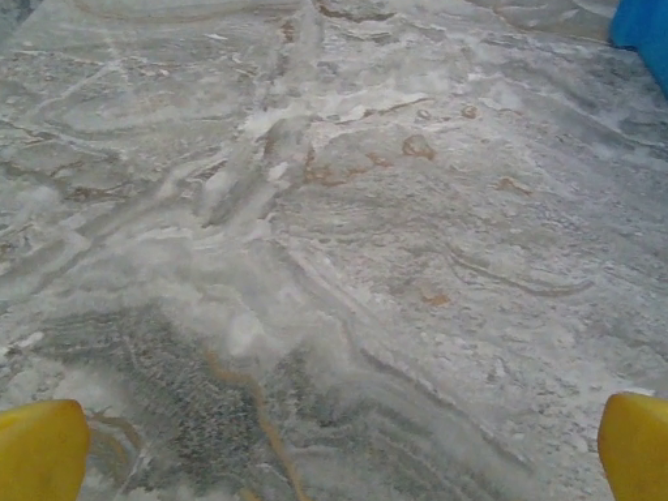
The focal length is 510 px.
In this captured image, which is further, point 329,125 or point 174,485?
point 329,125

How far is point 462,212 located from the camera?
0.199 metres

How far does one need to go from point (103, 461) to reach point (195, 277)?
0.066 meters

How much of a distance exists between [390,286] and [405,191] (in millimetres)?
46

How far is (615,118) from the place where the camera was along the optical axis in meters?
0.227

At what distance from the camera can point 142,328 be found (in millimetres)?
175

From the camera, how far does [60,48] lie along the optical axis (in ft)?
0.920

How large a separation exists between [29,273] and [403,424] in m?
0.147

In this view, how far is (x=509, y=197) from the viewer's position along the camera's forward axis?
202 mm

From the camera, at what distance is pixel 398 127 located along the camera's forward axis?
22.9 cm

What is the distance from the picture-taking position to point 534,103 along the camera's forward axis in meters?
0.235

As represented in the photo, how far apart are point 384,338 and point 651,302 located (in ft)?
0.302

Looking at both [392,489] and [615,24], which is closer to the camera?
[392,489]

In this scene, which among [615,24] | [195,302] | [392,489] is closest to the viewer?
[392,489]

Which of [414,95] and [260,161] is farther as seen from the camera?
[414,95]

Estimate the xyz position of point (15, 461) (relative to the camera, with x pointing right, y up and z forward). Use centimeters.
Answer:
(-4.7, -3.1, 7.6)

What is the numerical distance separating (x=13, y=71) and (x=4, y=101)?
2.6 centimetres

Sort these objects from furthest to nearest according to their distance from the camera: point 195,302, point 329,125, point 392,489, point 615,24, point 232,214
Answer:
point 615,24, point 329,125, point 232,214, point 195,302, point 392,489

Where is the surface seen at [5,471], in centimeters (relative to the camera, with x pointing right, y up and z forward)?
(-4.7, -3.2, 7.3)

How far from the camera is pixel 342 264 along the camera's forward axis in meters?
0.187

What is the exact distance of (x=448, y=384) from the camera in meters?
0.160

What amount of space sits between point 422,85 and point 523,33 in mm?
73

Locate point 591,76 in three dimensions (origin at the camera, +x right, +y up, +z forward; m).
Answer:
(0.126, 0.085, 0.246)
